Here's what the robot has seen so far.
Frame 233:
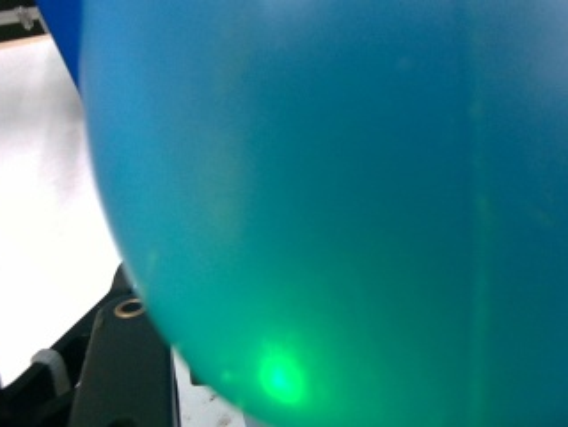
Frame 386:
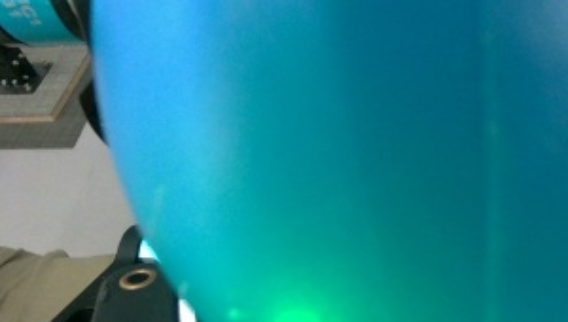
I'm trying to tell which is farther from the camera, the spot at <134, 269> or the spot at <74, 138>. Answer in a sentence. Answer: My answer is the spot at <74, 138>.
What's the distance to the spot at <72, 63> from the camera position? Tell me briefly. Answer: Depth: 1.297 metres.
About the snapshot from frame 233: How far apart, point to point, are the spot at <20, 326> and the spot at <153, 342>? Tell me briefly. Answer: roughly 0.167 metres
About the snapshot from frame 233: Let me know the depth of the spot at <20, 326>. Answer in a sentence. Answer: The spot at <20, 326> sits about 0.190 metres away.
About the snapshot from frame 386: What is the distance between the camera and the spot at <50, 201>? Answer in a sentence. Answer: It's 0.967 metres away.
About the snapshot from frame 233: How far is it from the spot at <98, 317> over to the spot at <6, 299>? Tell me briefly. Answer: About 0.173 metres apart.
